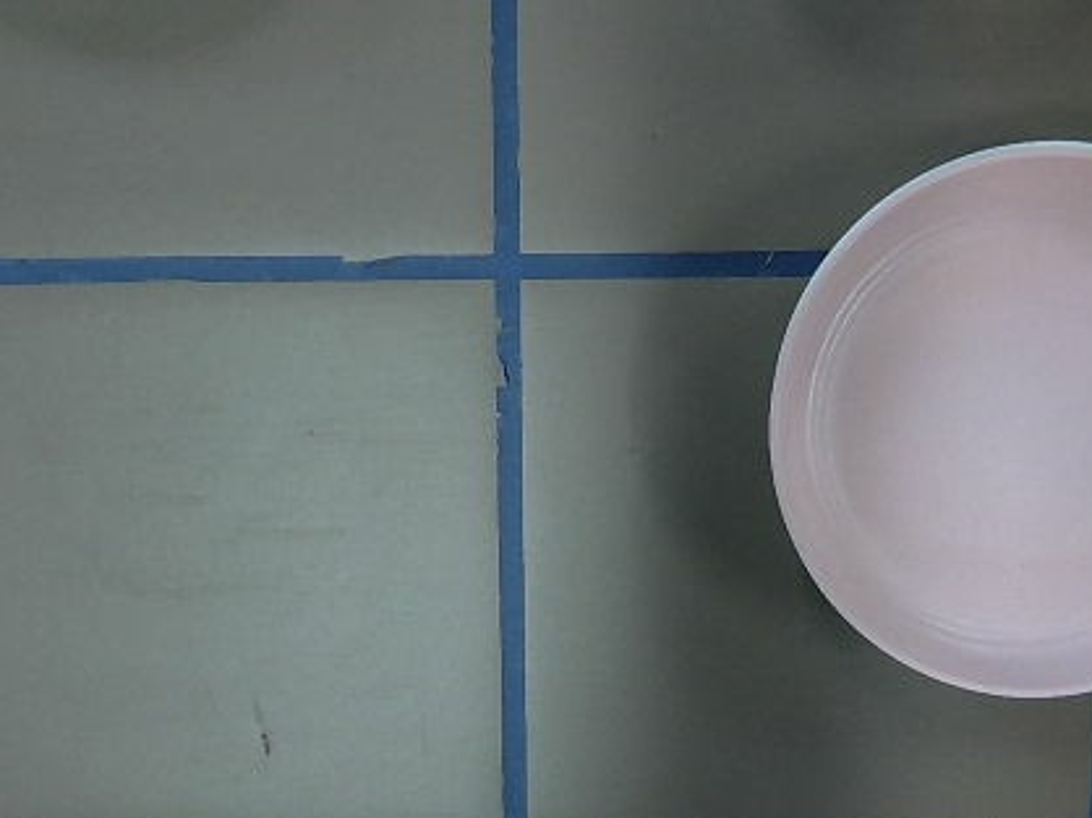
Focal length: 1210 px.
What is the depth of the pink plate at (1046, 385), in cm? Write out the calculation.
True span ≈ 20.7 cm
Opposite edges: (1043, 145), (1043, 693)
Span in pixels = 693 - 145 = 548 px
Distance = focal length × true span / span in pixels = 1210 × 20.7 / 548 = 45.7 cm
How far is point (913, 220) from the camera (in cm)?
44.5
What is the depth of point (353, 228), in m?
0.47
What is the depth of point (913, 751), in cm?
49.7
